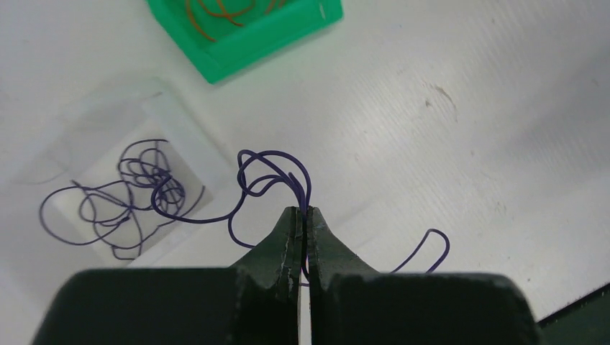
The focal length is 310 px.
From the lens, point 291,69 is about 28.0cm away.
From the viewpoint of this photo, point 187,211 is 30.2cm away.
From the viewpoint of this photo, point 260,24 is 22.7cm away.
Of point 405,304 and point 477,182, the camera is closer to point 405,304.
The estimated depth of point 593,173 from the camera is 27.4cm.
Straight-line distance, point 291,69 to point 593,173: 28.8cm.
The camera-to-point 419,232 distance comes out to 29.3cm.
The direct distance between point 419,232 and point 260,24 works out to 22.6cm.
